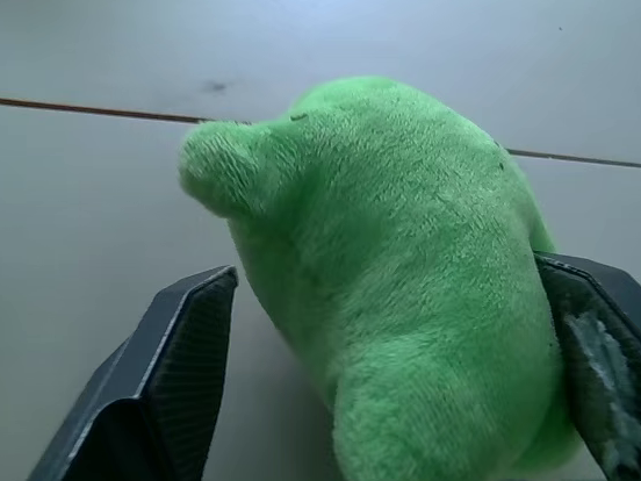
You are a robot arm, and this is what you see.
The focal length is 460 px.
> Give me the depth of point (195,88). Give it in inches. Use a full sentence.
Point (195,88) lies at roughly 6.3 inches from the camera.
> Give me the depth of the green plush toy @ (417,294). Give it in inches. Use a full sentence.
The green plush toy @ (417,294) lies at roughly 3.1 inches from the camera.
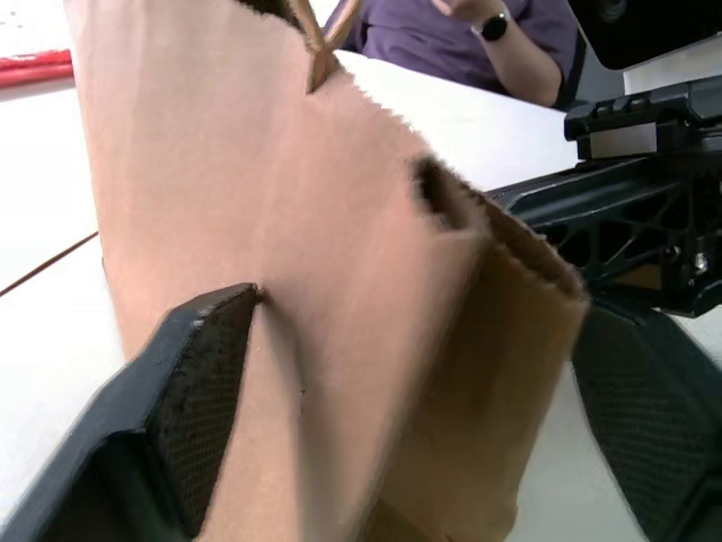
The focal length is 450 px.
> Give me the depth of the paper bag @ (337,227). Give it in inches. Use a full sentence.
The paper bag @ (337,227) lies at roughly 3.0 inches from the camera.
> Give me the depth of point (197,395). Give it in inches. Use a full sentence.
Point (197,395) lies at roughly 2.7 inches from the camera.
